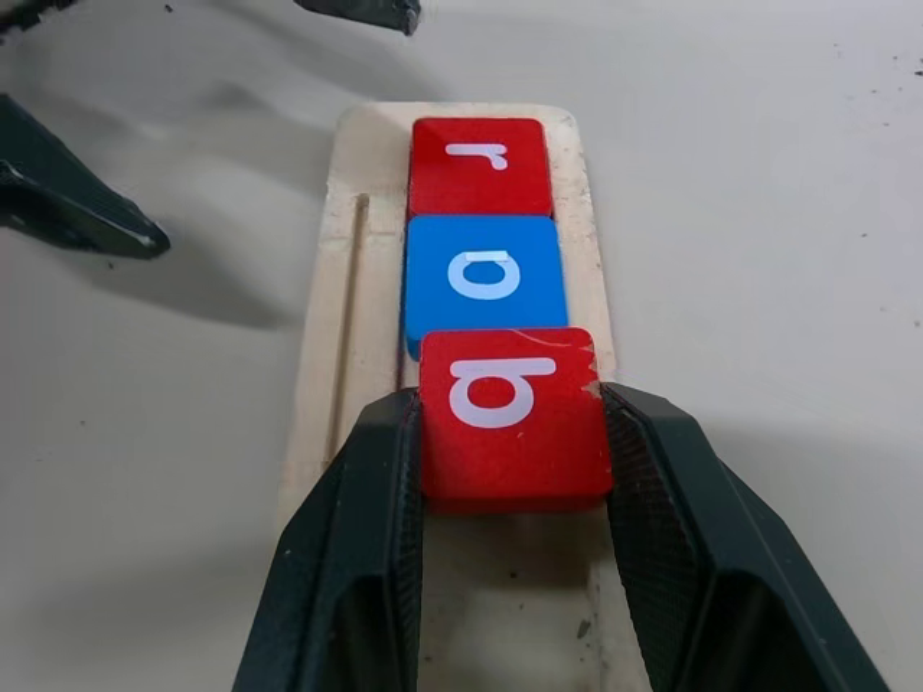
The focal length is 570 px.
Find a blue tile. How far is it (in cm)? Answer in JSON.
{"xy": [482, 273], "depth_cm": 11.8}
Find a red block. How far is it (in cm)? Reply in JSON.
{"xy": [514, 417], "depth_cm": 9.2}
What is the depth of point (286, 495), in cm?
10.0
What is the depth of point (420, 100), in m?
0.157
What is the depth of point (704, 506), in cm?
6.5
